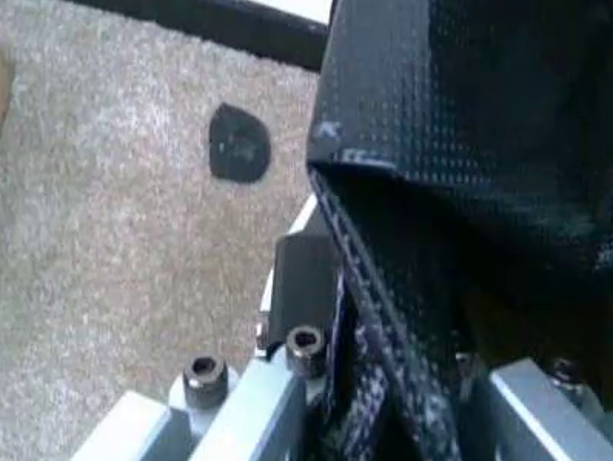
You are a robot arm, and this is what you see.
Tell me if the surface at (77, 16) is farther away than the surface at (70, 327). Yes.
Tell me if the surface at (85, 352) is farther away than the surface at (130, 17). No.
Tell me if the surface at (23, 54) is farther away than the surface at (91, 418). Yes.
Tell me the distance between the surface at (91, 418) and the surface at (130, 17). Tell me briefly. The surface at (91, 418) and the surface at (130, 17) sit about 0.279 m from each other.
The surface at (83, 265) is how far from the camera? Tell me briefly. The surface at (83, 265) is at a depth of 0.406 m.
